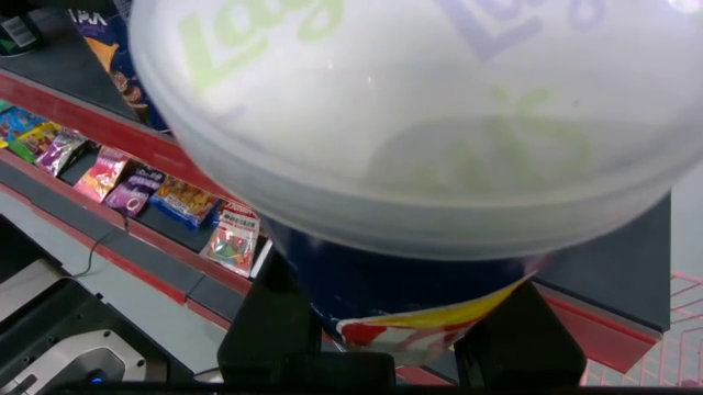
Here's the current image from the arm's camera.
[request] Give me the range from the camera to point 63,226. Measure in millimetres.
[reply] 1333 millimetres
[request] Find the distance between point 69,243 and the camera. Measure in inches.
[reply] 52.2 inches
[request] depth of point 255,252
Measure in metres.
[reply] 0.741 metres
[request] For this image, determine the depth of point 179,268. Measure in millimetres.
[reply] 1189 millimetres
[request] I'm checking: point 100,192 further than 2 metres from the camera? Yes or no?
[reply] no
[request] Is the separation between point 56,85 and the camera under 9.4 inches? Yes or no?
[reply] no
